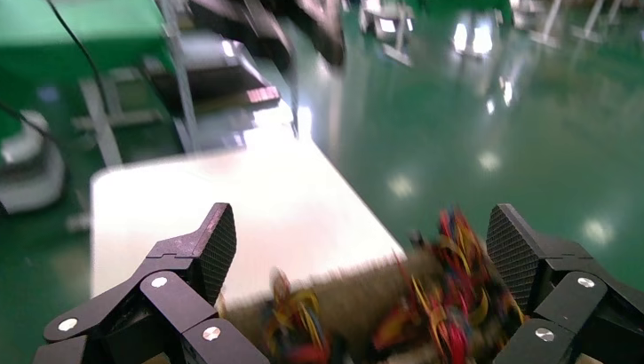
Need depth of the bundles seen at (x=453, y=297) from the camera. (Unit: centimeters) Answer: Somewhere near 37.2 centimeters.
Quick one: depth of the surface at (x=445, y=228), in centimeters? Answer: 41.4 centimeters from the camera.
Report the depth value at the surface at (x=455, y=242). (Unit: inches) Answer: Maybe 16.2 inches.
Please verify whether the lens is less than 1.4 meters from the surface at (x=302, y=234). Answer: Yes
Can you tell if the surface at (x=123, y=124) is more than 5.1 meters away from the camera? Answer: No
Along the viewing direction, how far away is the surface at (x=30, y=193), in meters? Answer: I'd say 1.637 meters.
